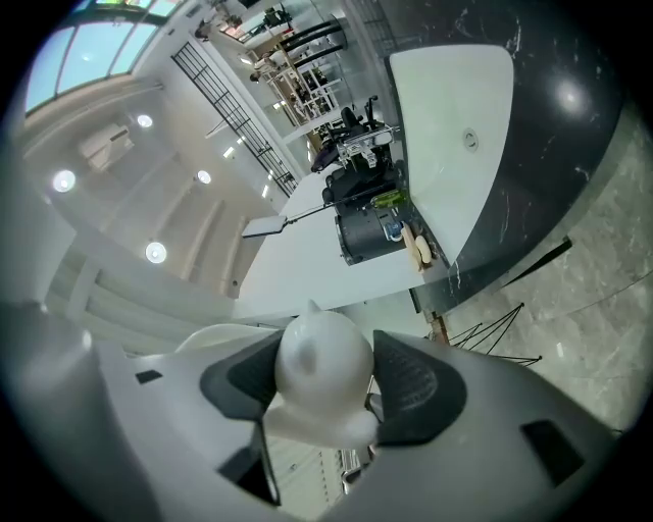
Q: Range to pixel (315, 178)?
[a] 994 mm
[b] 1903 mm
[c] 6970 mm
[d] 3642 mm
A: d
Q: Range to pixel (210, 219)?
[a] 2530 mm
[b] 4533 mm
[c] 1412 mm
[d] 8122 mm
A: b
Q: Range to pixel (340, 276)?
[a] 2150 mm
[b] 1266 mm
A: b
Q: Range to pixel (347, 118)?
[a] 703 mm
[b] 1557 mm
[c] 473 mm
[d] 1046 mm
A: b
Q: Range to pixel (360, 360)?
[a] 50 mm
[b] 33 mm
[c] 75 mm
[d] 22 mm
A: c
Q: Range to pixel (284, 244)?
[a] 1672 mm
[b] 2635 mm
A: b
